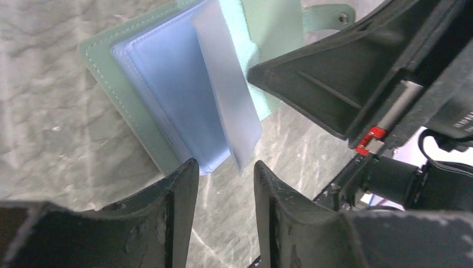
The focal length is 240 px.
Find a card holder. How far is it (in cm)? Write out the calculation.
Location: (184, 89)
Edge pixels: (146, 20), (211, 171)
Span in the image = sqrt((211 - 146)**2 + (171 - 20)**2) = 164 px
Physical span ~ 9.8 cm
Distance from the camera = focal length * physical span / span in the image = 240 * 9.8 / 164 = 14.3 cm
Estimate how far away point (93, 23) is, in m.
0.115
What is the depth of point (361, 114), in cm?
14.2
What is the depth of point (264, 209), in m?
0.092
